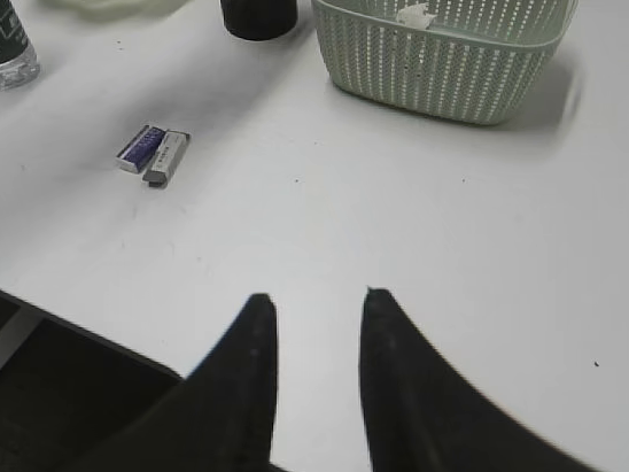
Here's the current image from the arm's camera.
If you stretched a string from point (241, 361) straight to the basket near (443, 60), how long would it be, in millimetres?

Just about 384 millimetres.

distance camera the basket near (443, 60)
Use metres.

0.424 metres from the camera.

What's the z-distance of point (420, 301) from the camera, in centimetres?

Looks like 37.7 centimetres.

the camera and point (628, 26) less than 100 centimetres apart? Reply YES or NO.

YES

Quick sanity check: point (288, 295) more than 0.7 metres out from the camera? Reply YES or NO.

NO

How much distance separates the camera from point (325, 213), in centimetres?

Roughly 42.6 centimetres.

